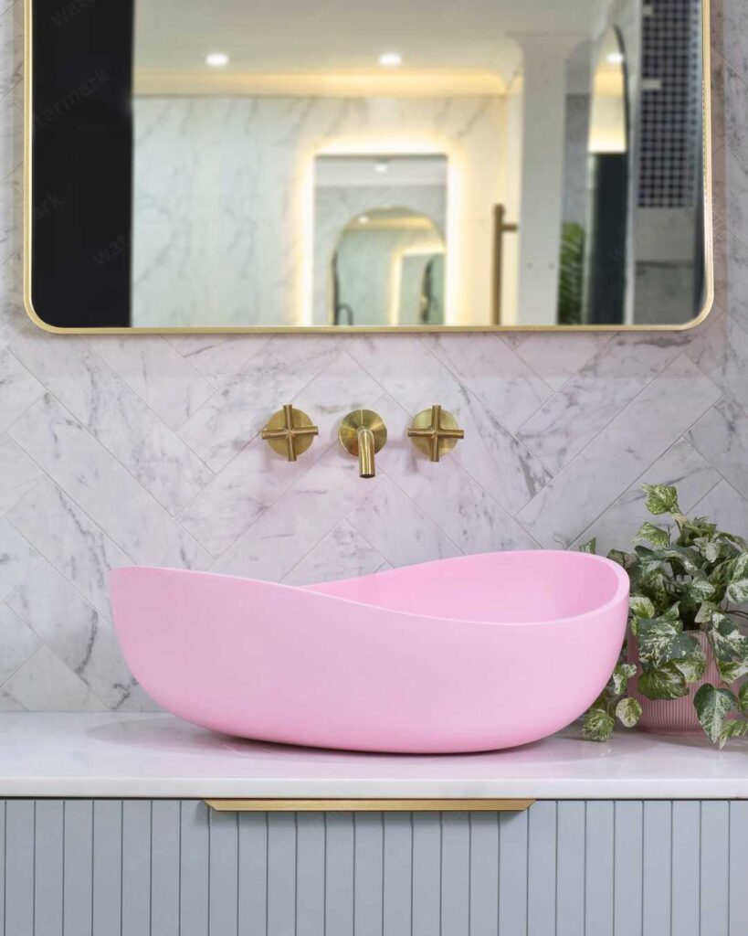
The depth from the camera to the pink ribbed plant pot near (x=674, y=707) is 2035 mm.
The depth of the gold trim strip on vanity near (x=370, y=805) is 1789 mm.
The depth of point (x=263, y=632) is 1865 mm.
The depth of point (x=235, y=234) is 2227 mm.
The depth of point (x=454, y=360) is 2234 mm.
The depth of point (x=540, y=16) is 2217 mm.
